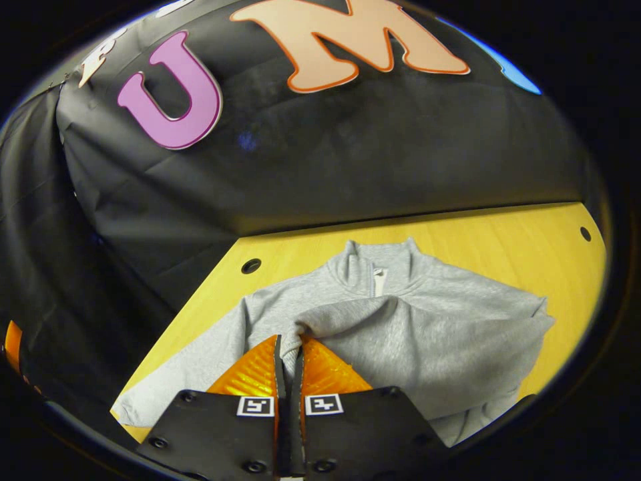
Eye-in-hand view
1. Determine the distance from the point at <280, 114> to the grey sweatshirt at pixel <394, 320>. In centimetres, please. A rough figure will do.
42
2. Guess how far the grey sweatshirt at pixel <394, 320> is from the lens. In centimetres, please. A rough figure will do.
20
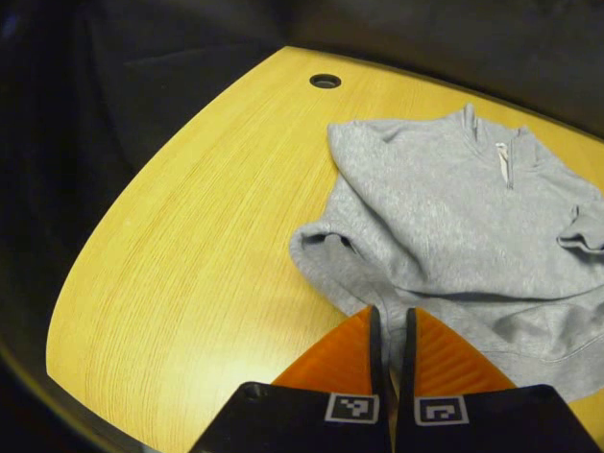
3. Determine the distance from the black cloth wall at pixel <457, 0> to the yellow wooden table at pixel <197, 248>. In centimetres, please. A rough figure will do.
52
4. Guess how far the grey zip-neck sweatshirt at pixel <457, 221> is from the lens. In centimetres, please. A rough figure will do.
24
